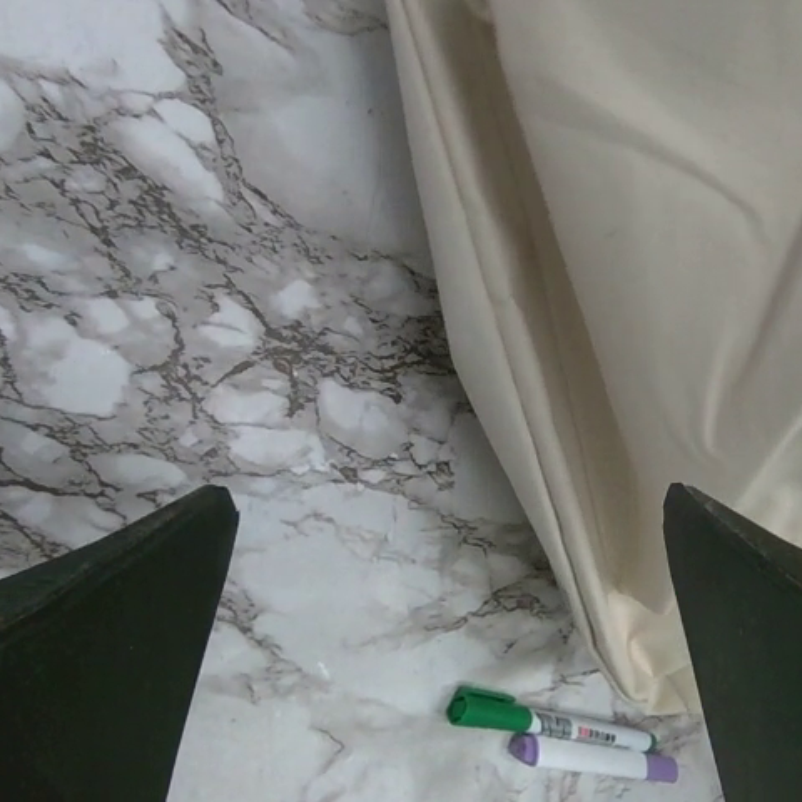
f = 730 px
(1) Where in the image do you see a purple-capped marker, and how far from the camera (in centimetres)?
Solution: (593, 757), 33.7 cm
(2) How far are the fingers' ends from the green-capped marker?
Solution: ~20.7 cm
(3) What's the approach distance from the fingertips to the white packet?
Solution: not found
